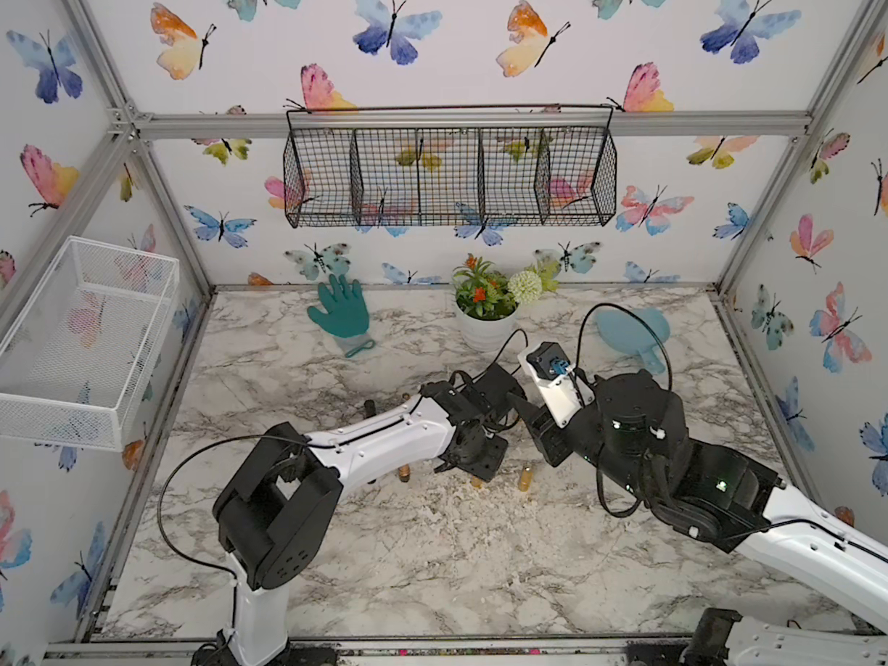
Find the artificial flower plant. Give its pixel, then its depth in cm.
(482, 291), 100.0 cm
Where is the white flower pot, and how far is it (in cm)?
(487, 335), 107.4 cm
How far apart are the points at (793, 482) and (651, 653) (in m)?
0.42
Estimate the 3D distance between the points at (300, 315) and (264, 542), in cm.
75.7
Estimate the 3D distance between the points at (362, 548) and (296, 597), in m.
0.12
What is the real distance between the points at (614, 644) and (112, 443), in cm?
73.4
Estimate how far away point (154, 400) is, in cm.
108.7
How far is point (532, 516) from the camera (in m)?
0.90
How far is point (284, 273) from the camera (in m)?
1.25
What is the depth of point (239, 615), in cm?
57.0
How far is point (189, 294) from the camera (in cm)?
122.5
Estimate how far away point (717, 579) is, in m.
0.84
